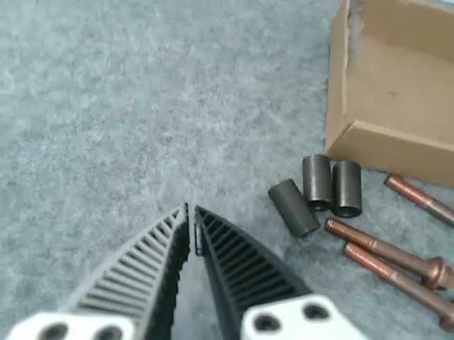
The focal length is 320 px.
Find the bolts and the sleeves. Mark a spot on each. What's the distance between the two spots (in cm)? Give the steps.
Bolts: pixel (376, 248), depth ≈ 18.1 cm
Sleeves: pixel (317, 183), depth ≈ 18.9 cm
Difference in the image plane ≈ 4.7 cm
Depth difference = 18.9 - 18.1 = 0.8 cm
Straight-line distance = √(difference in the image plane² + depth difference²) = √(4.7² + 0.8²) = 4.8 cm
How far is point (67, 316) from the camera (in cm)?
7.3
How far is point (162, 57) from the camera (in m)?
0.236
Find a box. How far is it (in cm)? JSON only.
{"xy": [369, 142], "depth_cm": 19.3}
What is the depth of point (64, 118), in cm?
20.6
